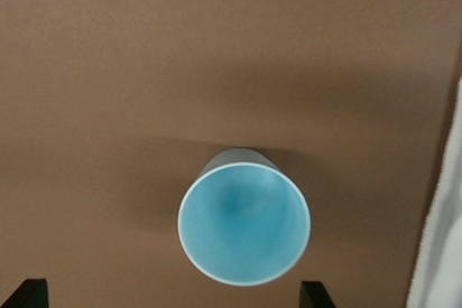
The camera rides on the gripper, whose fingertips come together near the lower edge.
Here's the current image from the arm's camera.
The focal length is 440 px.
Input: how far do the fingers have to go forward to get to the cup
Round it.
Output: ~16 cm
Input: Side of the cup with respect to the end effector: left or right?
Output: right
